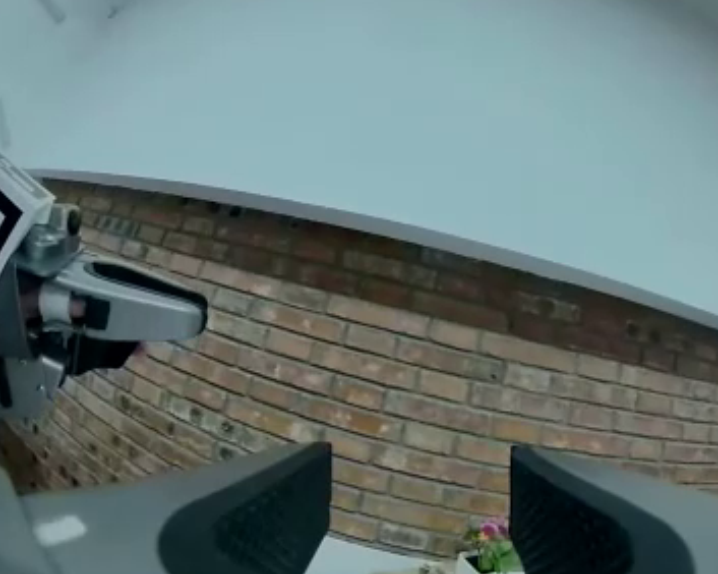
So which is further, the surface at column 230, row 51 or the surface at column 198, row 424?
the surface at column 230, row 51
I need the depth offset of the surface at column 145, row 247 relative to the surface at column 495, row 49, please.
19.2 centimeters
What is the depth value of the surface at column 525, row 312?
62.2 centimeters
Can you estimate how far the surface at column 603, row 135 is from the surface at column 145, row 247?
126.0 centimeters
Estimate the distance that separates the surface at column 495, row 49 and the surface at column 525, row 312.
70.6 centimeters
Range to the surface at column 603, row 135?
55.1 centimeters
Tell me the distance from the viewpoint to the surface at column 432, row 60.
67.2 centimeters
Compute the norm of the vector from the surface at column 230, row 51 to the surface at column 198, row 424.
102.7 centimeters
